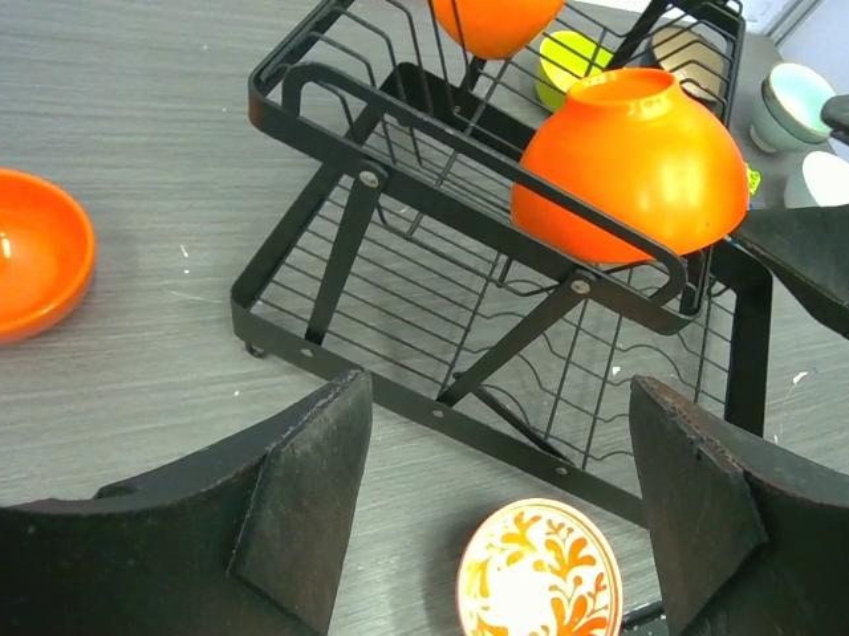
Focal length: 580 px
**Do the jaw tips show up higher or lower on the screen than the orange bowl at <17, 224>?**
lower

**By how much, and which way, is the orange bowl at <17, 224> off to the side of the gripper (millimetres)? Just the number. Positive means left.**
308

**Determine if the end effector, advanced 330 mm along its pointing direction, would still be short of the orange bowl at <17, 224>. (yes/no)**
no

